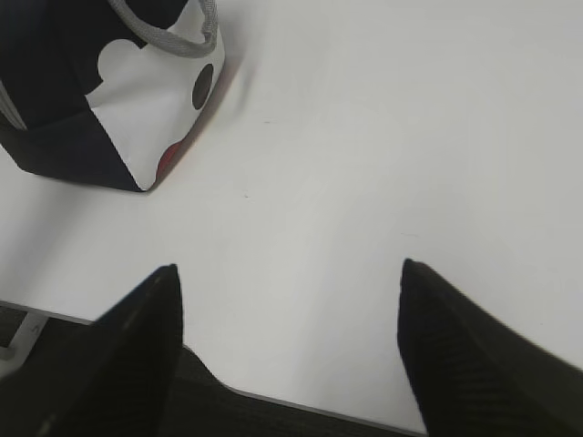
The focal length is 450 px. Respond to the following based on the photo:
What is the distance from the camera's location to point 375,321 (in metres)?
0.351

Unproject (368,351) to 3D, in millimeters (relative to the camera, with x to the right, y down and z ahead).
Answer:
(56, 113, 338)

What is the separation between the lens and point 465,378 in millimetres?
81

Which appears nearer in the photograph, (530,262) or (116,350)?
(116,350)

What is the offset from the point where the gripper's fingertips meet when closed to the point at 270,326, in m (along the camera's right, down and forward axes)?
(-0.018, 0.073, 0.233)

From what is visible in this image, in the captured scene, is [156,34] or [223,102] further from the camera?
[223,102]

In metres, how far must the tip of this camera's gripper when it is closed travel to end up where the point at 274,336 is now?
0.242

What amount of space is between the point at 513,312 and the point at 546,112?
0.771 ft

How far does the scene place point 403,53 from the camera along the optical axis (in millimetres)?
542

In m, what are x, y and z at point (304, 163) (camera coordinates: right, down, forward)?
(0.011, -0.039, 0.452)

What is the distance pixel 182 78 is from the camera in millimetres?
416

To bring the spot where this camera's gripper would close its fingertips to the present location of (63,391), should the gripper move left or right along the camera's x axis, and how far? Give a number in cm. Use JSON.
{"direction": "left", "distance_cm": 3.3}

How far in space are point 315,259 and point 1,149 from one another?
36.4cm

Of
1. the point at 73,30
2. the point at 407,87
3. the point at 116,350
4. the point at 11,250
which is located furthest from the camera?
the point at 407,87

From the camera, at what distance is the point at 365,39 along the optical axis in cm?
56.3

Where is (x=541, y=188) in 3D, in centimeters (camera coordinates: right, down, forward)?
(22.8, -1.3, 41.5)

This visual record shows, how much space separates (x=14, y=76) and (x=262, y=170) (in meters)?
0.219

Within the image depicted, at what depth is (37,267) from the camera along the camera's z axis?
0.398 meters

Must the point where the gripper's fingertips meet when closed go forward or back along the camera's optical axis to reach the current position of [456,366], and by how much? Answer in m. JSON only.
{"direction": "back", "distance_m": 0.036}

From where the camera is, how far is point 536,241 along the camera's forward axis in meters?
0.383

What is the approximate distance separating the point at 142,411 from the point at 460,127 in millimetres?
442

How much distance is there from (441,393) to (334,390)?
250 mm

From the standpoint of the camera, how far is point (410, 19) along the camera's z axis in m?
0.581

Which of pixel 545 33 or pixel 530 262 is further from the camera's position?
pixel 545 33

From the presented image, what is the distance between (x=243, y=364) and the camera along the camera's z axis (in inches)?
13.30

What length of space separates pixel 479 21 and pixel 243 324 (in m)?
0.476

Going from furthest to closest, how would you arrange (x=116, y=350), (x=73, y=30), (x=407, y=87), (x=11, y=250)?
(x=407, y=87), (x=11, y=250), (x=73, y=30), (x=116, y=350)
